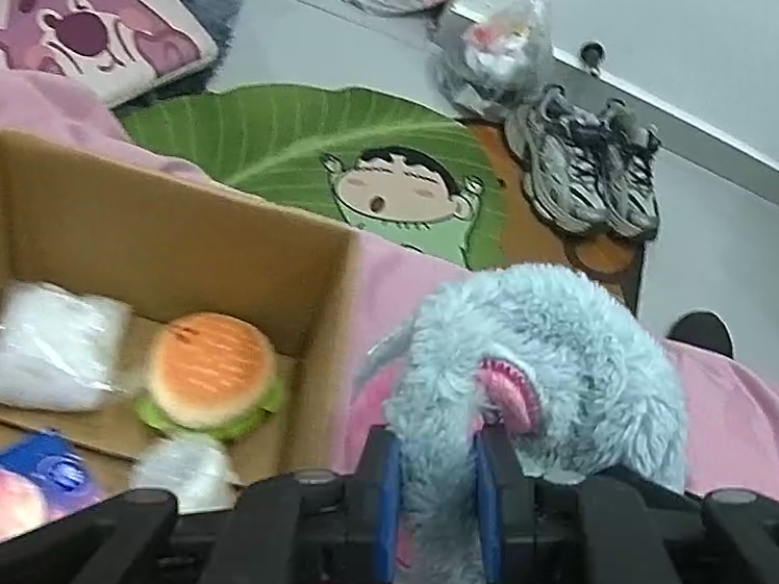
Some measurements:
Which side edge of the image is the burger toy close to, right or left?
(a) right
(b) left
b
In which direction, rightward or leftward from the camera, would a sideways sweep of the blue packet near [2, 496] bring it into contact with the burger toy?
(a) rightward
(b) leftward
a
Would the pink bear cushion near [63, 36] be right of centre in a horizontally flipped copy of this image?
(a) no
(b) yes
b
